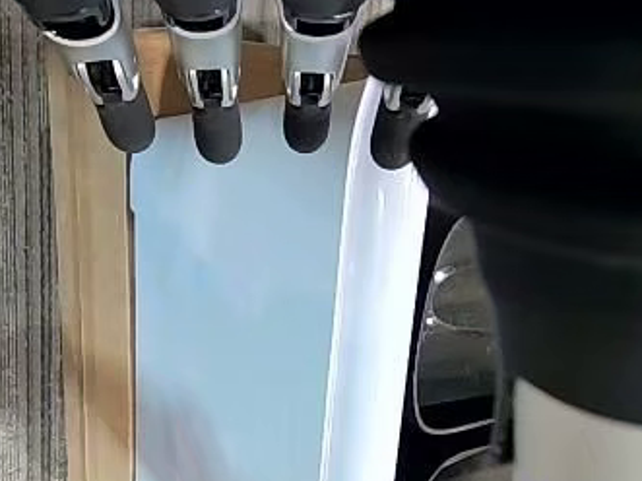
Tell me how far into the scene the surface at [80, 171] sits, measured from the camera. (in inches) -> 20.7 in
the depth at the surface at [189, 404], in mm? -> 400 mm
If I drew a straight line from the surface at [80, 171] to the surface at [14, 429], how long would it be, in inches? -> 11.6 in
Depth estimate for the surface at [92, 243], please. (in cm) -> 51.9 cm
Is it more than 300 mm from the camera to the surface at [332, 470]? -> No
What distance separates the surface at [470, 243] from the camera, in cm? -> 37.6 cm
